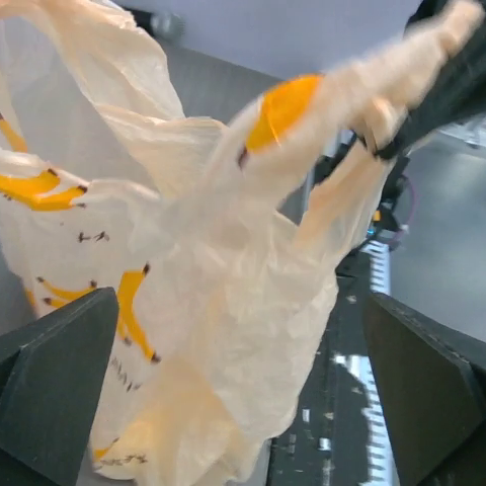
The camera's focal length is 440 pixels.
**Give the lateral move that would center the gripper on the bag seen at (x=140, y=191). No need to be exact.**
Left 4 cm.

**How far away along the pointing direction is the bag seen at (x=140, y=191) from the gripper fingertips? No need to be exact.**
6 cm.

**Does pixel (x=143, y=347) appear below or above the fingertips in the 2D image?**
Below.

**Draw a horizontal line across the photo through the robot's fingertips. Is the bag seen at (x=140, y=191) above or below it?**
Above.

